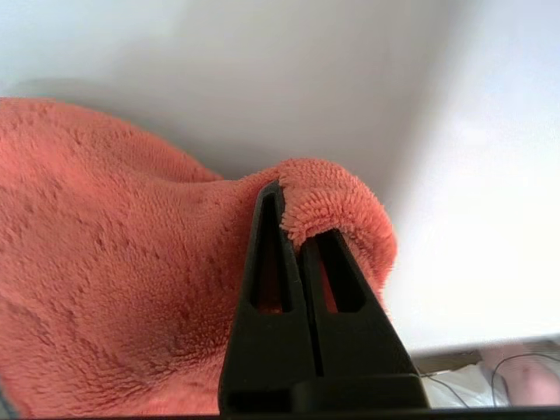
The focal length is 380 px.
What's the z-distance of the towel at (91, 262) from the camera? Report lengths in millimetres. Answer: Maybe 143mm.
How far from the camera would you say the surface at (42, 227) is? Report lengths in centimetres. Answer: Depth: 14.5cm.
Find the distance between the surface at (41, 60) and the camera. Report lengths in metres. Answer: Roughly 0.158m from the viewpoint.
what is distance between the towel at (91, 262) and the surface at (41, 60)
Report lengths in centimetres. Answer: 9.2cm
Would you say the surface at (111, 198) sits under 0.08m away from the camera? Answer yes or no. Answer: No.
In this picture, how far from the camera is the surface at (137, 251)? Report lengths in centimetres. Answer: Roughly 14.2cm.
